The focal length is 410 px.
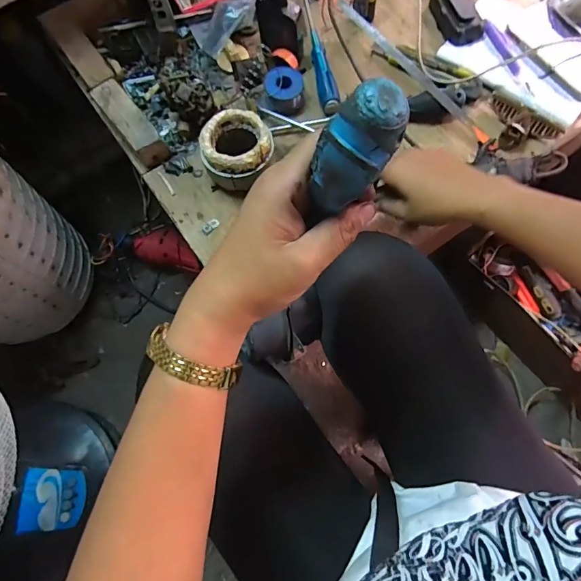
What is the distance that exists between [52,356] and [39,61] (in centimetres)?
57.4

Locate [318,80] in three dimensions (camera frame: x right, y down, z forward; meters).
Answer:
(0.041, -0.291, 0.579)

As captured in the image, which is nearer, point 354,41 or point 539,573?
point 539,573

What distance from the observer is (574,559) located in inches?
7.68

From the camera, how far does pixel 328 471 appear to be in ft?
1.45

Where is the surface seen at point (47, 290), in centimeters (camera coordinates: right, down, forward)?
(-41.6, 0.2, 72.1)

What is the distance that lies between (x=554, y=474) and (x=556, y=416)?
394 mm

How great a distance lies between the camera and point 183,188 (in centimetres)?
56.0

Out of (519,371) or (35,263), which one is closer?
(35,263)

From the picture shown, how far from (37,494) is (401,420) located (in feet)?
2.22

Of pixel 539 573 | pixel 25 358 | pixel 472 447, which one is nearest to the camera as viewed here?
pixel 539 573

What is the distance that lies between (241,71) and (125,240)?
442mm

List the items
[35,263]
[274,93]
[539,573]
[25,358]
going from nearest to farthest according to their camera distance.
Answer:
[539,573]
[274,93]
[35,263]
[25,358]

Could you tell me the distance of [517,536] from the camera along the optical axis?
0.22 meters

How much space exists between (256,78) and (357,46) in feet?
0.55

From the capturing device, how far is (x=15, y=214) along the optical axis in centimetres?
61.8

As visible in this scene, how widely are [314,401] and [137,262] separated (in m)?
0.48

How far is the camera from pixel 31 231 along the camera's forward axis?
655 millimetres

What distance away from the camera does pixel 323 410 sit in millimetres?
791

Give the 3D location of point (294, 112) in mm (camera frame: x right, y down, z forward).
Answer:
(8, -254, 596)

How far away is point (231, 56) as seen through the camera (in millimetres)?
601

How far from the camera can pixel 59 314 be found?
78.5 cm

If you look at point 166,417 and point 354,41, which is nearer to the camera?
point 166,417
